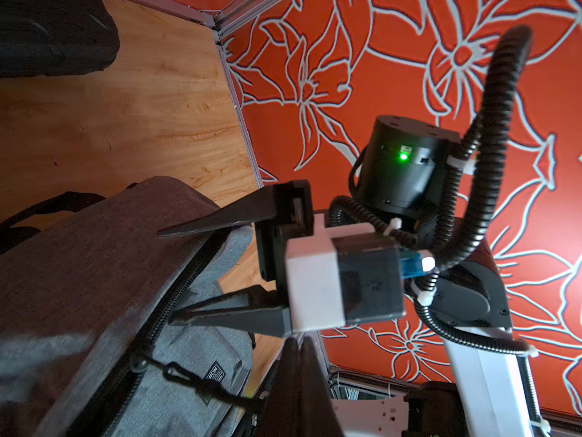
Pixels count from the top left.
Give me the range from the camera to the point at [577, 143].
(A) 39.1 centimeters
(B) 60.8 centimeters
(A) 39.1 centimeters
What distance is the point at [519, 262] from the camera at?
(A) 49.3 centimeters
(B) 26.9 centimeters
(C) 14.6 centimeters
(A) 49.3 centimeters
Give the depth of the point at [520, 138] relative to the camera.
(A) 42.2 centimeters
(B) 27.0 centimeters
(A) 42.2 centimeters
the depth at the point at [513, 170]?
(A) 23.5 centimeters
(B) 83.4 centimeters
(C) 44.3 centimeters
(C) 44.3 centimeters
